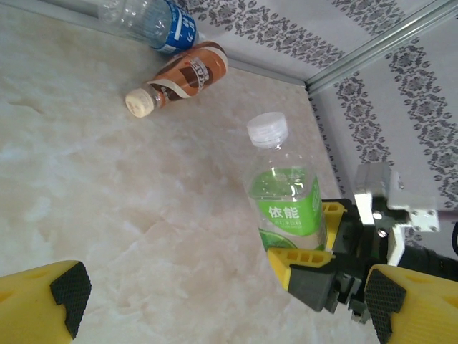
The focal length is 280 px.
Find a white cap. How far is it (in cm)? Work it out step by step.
Position in the image: (268, 129)
Edges: (249, 135), (287, 125)
Size in the image = √((287 - 249)² + (135 - 125)²) = 39 px
Physical size ≈ 3.2 cm
Distance from the camera = focal length × physical size / size in the image = 280 × 3.2 / 39 = 23.0 cm
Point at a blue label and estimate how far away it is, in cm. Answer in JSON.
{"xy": [182, 35], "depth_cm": 38.3}
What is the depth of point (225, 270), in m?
0.37
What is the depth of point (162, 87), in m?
0.35
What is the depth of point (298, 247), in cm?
26.2
